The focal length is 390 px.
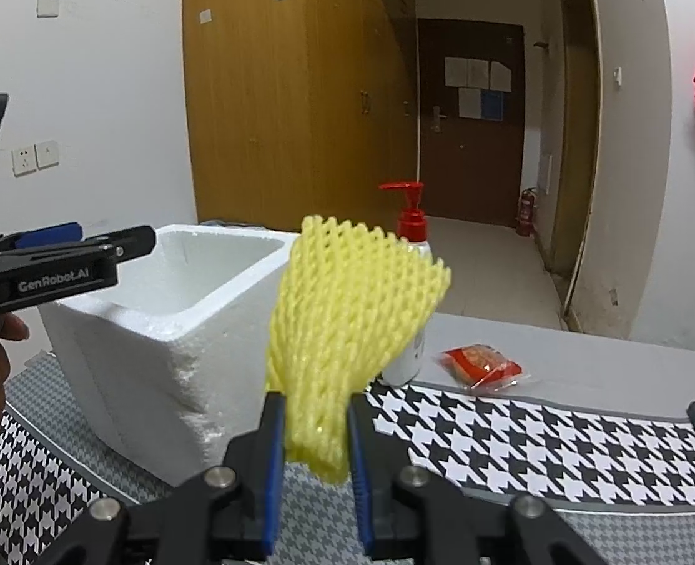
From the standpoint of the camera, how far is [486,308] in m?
2.116

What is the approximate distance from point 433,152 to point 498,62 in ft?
3.840

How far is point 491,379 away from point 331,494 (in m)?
0.196

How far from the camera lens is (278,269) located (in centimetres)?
25.6

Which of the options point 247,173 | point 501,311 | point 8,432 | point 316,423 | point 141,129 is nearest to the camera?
point 316,423

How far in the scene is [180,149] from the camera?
1.488 metres

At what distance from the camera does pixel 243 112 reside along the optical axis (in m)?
1.404

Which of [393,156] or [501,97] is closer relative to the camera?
[393,156]

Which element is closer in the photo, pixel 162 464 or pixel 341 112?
pixel 162 464

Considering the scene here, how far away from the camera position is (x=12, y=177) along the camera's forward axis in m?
0.782

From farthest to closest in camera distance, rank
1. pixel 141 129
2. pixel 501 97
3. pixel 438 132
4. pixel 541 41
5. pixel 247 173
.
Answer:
pixel 438 132
pixel 501 97
pixel 541 41
pixel 247 173
pixel 141 129

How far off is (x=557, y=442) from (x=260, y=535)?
13.25 inches

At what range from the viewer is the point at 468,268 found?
2.645 meters

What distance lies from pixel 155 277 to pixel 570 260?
9.261ft

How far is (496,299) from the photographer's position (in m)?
2.217

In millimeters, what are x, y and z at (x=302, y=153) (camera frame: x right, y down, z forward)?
(-165, -494, 1401)

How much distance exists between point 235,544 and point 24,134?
1295 mm

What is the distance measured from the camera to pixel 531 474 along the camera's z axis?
270 millimetres

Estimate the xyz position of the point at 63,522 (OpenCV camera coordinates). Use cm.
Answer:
(-22.9, 19.4, 20.0)

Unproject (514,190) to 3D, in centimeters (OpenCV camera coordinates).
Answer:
(165.8, -91.5, 347.3)

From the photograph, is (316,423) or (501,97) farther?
(501,97)

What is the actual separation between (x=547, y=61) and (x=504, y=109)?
0.707 m

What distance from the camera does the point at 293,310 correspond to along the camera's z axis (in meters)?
0.142
